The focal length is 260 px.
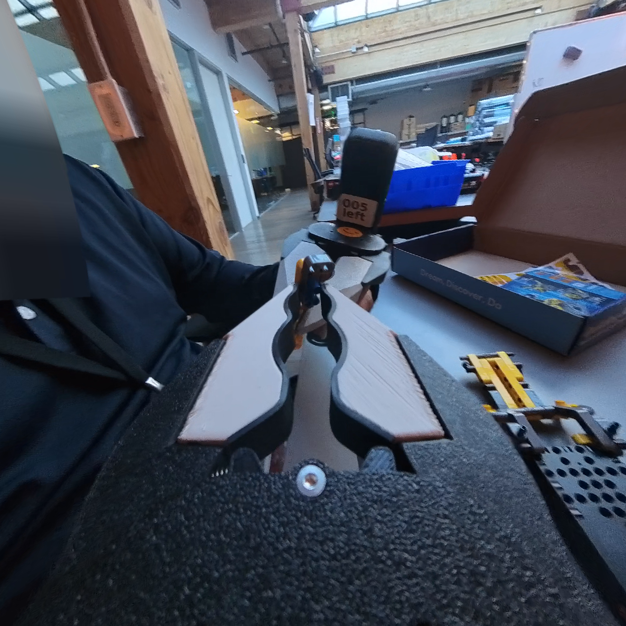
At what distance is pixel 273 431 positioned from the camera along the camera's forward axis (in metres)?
0.069

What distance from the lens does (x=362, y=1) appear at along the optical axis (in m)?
4.910

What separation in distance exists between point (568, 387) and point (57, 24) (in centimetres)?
462.7

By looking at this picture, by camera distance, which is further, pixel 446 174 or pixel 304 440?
pixel 446 174

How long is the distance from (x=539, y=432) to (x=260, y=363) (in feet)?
0.924

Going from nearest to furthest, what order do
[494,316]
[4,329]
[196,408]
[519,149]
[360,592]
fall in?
[360,592]
[196,408]
[4,329]
[494,316]
[519,149]

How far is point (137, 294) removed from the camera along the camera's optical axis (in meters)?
0.289

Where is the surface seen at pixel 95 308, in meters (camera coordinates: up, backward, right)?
(0.004, -0.247, -0.205)

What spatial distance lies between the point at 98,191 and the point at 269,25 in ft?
21.510

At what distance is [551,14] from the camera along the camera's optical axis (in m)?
4.803

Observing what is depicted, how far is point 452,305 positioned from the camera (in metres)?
0.426

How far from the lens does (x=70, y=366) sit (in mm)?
204

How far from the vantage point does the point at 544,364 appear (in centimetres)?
29.9

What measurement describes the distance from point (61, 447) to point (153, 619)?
0.719ft

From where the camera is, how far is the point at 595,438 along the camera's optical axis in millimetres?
196

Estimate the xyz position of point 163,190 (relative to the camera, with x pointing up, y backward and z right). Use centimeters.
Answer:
(36.1, -77.3, -44.1)
